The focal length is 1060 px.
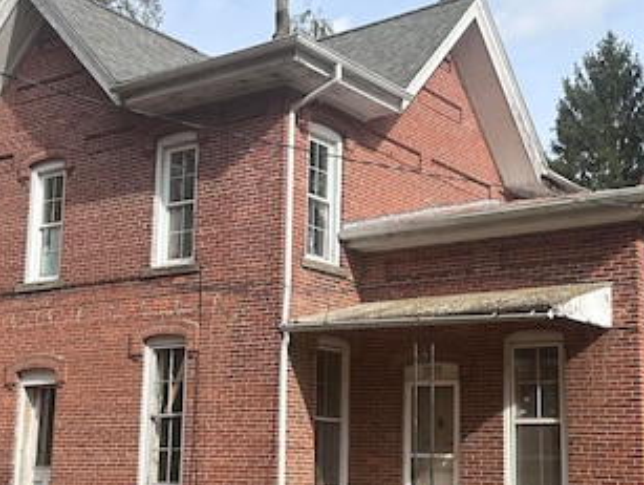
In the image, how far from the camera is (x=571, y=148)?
36797mm

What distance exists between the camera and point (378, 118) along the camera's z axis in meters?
15.0

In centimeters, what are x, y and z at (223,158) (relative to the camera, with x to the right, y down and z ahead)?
(-128, -109, 1385)

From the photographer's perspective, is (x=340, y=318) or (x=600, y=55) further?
(x=600, y=55)

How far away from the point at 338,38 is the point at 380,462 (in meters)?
8.12

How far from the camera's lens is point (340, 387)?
13675 mm

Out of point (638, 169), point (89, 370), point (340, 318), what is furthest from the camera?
point (638, 169)

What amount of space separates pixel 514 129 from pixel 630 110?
2014cm

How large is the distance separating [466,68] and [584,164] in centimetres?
1983

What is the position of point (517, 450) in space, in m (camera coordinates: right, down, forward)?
(2.27, 2.42, 12.34)

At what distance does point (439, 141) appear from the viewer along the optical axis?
1650 cm

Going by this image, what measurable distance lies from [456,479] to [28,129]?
839 cm

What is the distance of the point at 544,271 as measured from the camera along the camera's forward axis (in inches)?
488

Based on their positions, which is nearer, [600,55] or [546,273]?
[546,273]

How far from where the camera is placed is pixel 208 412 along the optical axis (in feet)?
42.6

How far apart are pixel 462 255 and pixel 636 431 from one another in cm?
303

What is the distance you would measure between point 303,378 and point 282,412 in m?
0.62

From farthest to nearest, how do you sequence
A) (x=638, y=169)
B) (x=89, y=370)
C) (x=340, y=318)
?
1. (x=638, y=169)
2. (x=89, y=370)
3. (x=340, y=318)

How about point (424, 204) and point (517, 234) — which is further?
point (424, 204)

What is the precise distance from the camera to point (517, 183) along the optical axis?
18435 millimetres

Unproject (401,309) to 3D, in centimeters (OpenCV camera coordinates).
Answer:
(89, 75, 1193)

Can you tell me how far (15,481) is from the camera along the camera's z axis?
14962 mm

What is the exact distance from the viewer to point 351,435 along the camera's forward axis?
1352 centimetres
